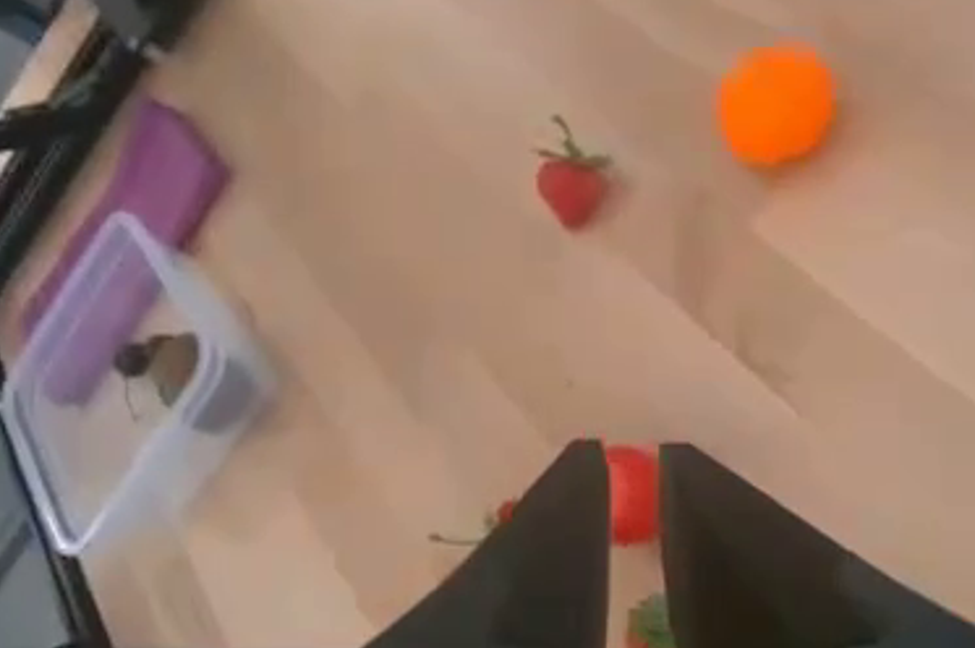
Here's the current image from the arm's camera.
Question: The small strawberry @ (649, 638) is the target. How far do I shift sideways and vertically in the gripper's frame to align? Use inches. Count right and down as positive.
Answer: 1, 7

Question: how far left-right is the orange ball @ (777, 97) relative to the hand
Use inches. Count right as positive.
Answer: 3

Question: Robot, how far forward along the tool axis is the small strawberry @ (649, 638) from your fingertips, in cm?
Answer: 19

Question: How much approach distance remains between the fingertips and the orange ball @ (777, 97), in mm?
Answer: 283

